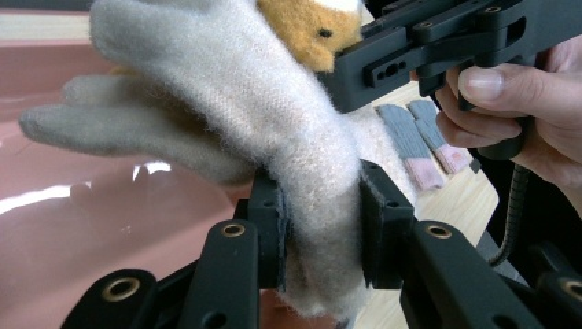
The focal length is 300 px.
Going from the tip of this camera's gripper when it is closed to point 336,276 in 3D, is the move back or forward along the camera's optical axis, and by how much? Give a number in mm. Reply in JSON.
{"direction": "back", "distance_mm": 27}

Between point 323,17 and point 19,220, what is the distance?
0.224 meters

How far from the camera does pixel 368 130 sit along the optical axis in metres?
0.148

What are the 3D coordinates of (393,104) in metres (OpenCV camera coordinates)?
(0.175, -0.103, 0.512)

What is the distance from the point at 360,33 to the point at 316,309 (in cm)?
10.7

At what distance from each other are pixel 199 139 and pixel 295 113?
0.037m

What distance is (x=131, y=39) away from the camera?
0.096 m

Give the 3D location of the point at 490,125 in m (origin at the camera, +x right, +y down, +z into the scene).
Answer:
(0.118, -0.023, 0.175)

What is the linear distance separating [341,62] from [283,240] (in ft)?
0.237

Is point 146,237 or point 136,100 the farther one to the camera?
point 146,237

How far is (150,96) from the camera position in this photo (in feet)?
0.331

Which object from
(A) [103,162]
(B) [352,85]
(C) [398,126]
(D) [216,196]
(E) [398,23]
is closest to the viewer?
(B) [352,85]

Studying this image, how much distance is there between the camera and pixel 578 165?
0.175 metres

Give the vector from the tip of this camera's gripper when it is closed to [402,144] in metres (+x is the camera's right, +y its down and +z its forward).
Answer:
(0.166, -0.039, 0.356)

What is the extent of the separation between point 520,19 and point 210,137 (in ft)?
0.424

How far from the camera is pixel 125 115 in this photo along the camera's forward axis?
10.9 centimetres

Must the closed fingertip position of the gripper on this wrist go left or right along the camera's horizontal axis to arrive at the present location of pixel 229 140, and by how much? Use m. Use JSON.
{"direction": "left", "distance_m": 0.029}

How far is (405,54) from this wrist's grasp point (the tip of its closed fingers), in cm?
6.2

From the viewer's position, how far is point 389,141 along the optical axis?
0.516 feet

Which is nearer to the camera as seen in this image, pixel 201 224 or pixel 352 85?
pixel 352 85

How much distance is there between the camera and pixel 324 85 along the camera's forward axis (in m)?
0.121

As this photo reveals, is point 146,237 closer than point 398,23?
No

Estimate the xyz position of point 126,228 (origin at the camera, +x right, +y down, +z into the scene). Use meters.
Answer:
(-0.123, 0.048, 0.223)

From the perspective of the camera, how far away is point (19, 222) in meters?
0.191

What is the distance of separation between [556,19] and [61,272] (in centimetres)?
30.3

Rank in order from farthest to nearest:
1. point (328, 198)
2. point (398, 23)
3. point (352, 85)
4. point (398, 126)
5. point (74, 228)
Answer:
point (398, 126), point (74, 228), point (398, 23), point (352, 85), point (328, 198)

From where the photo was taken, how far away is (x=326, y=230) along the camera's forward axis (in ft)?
0.265
